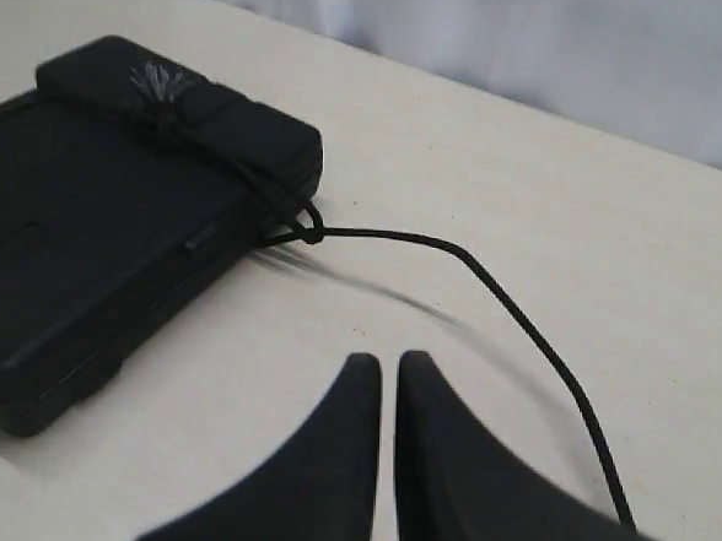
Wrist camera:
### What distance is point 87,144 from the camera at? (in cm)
About 39.3cm

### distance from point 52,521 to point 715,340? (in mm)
About 429mm

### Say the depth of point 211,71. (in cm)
About 60.6cm

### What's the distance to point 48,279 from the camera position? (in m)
About 0.310m

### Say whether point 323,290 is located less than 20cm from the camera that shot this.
Nope

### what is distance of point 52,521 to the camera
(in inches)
About 11.5in

